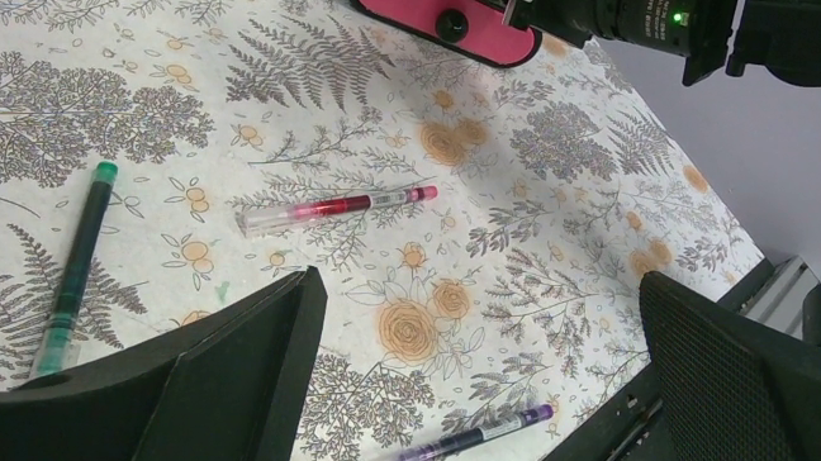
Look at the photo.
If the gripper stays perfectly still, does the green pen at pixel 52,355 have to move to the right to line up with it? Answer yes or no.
yes
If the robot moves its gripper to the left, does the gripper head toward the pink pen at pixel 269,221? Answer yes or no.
yes
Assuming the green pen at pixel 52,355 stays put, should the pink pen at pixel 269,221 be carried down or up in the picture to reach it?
down
